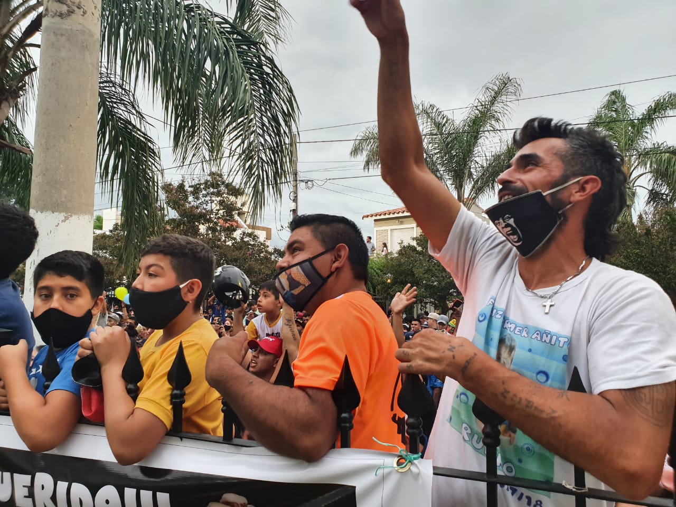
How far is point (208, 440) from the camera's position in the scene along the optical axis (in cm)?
168

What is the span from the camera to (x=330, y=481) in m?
1.49

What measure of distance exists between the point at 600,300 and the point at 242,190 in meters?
4.22

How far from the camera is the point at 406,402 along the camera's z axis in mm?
1446

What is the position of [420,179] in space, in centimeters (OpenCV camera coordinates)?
(30, -27, 175)

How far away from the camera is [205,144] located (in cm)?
520

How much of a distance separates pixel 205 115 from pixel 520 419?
4.63 m

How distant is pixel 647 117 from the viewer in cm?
1580

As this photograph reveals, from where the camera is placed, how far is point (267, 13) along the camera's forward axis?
6074 mm

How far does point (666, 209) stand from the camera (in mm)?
15125

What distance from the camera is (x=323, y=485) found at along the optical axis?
1.51 meters

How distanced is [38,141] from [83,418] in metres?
2.70

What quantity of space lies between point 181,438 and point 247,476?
0.30m

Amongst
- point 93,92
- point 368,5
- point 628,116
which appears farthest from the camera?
point 628,116

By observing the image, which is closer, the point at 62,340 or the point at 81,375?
the point at 81,375

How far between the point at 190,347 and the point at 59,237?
88.5 inches

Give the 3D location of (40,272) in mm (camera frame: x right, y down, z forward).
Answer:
(-1407, 89, 2289)

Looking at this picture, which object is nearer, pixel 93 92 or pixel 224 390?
pixel 224 390

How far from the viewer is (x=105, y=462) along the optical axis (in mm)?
1771

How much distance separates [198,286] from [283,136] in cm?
334

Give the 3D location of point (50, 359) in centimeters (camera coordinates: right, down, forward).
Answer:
(-115, 43, 194)

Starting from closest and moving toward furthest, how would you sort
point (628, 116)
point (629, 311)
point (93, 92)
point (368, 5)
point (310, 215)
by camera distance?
point (629, 311)
point (368, 5)
point (310, 215)
point (93, 92)
point (628, 116)

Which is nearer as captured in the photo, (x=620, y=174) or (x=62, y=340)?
(x=620, y=174)
